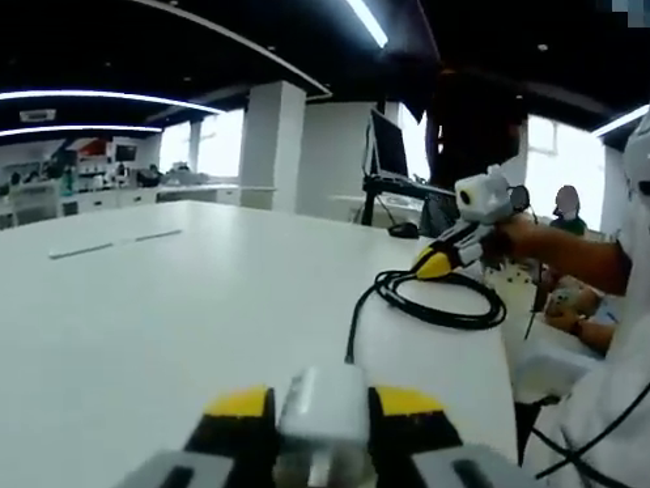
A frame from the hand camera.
The z-distance from the camera to the spot at pixel (325, 300) is 28.1cm.
As the crow flies, the spot at pixel (126, 321) to the spot at pixel (430, 298) is 32.2cm.
The depth of the spot at pixel (289, 263) is 39.2cm.
In this photo, of the spot at pixel (113, 400) and the spot at pixel (243, 110), the more distant one is the spot at pixel (243, 110).
Between the spot at pixel (430, 298) and the spot at pixel (124, 457), the one that comes first in depth is the spot at pixel (124, 457).
The spot at pixel (126, 321) has a depth from the camera of 18.3cm.
